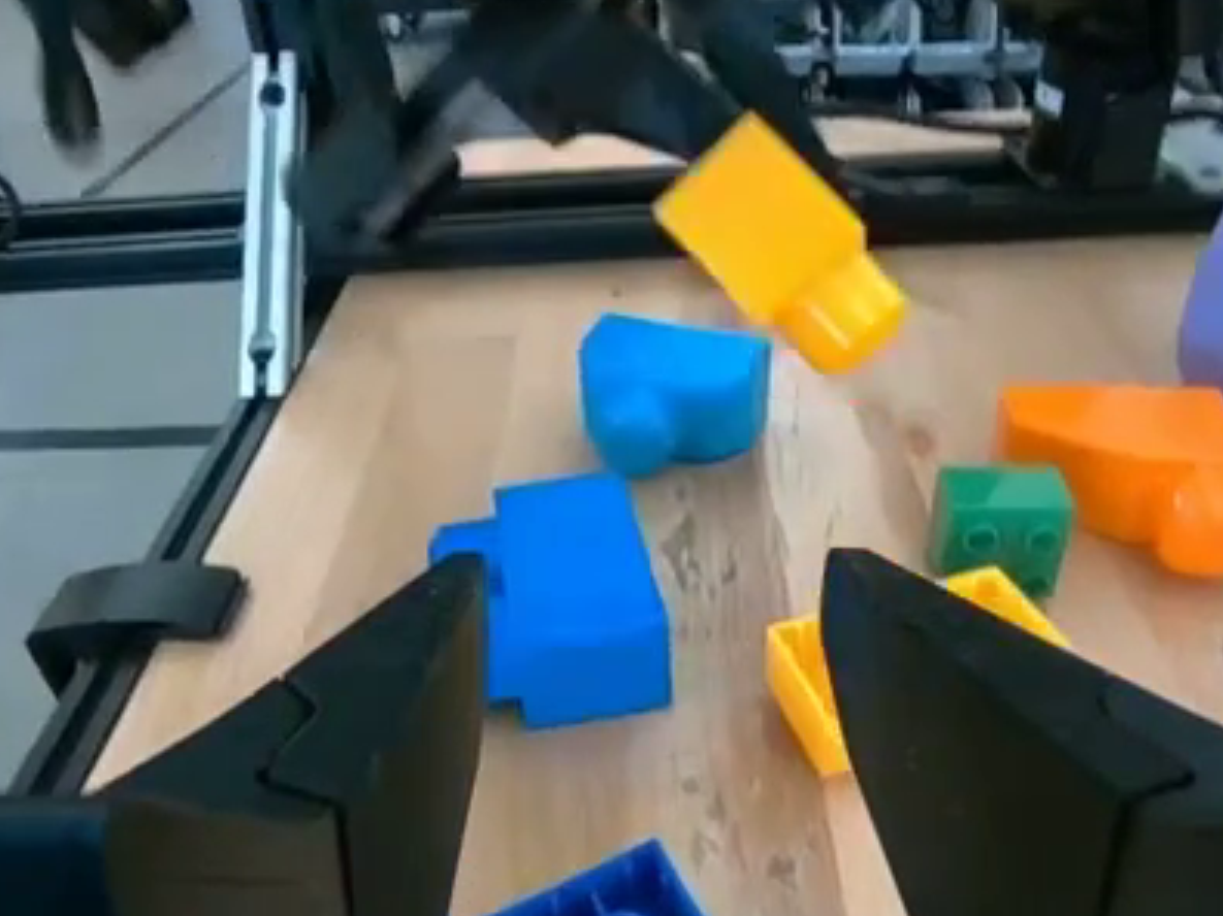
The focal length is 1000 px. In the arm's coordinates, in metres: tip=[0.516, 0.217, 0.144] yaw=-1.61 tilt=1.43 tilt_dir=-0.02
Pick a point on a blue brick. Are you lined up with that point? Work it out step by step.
Blue brick: at (673, 391)
Spot straight below the gripper: below the image
Gap right in the image: about 0.017 m
Gap up in the image: about 0.204 m
Image right, in the arm's axes = (cos(yaw), sin(yaw)) = (cos(-1.61), sin(-1.61)) = (-0.039, -0.999)
Image up, in the arm's axes = (-sin(yaw), cos(yaw)) = (0.999, -0.039)
Move = gap right * image right + gap up * image up = 0.017 * (-0.039, -0.999) + 0.204 * (0.999, -0.039) = (0.203, -0.025) m
New position = tip + move = (0.516, 0.217) + (0.203, -0.025) = (0.719, 0.192) m
Distance to move = sqrt(0.203^2 + (-0.025)^2) = 0.205 m
Lined up (within 0.02 m)? 0.205 >= 0.02, so no
